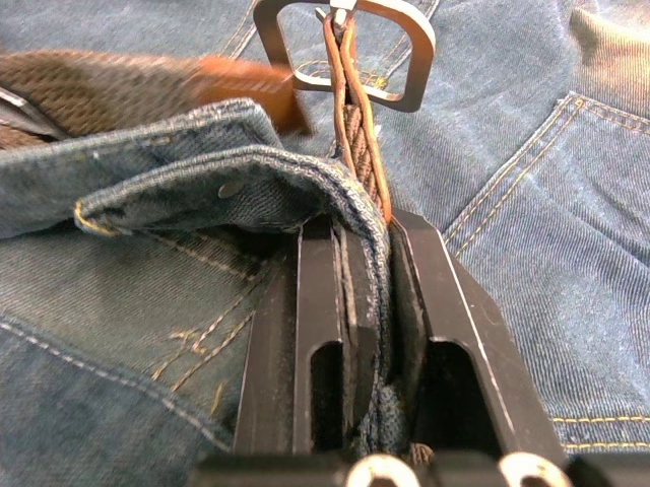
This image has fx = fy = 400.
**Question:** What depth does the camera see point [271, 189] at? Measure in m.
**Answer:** Point [271, 189] sits about 0.082 m away.

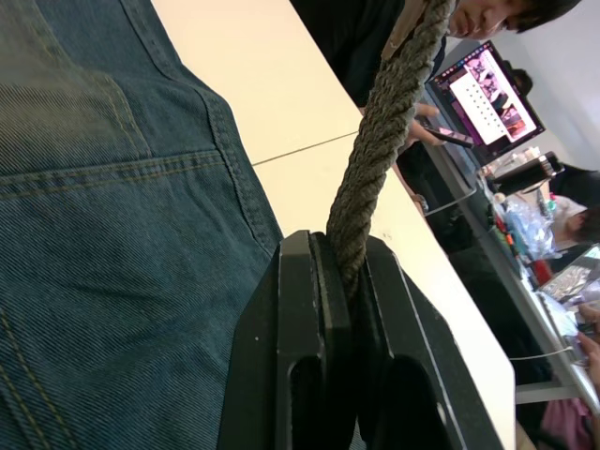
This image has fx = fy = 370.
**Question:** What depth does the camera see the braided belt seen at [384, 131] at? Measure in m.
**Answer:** The braided belt seen at [384, 131] sits about 0.070 m away.

